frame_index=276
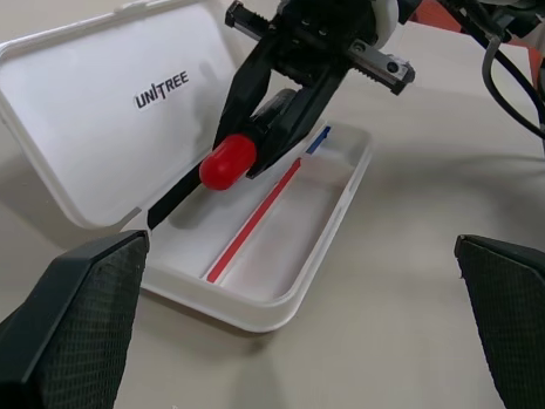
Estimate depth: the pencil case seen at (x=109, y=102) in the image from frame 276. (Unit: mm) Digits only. 223
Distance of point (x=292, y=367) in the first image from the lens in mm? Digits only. 178
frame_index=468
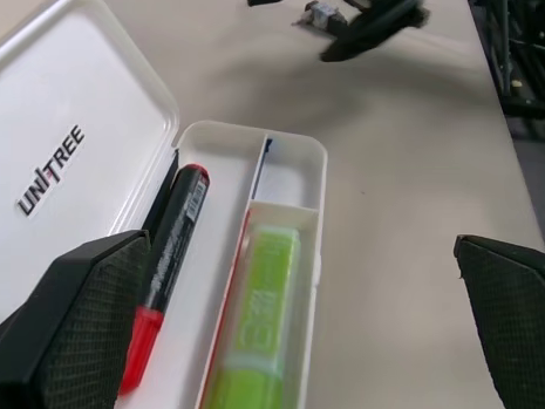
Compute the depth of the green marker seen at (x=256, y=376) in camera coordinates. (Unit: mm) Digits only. 165
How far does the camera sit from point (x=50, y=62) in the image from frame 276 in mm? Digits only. 199
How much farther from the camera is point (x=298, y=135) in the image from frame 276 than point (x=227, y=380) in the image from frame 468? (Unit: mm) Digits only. 60
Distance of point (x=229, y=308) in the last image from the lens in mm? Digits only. 191
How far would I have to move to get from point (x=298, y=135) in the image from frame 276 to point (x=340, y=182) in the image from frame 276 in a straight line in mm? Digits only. 63
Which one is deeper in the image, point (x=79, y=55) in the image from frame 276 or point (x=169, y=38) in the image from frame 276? point (x=169, y=38) in the image from frame 276
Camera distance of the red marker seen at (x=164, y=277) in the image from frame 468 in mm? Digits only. 197
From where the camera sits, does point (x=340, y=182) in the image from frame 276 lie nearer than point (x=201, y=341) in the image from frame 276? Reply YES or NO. NO
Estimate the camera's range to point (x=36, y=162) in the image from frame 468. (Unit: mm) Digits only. 181
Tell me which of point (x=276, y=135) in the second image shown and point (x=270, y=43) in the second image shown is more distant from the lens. point (x=270, y=43) in the second image shown
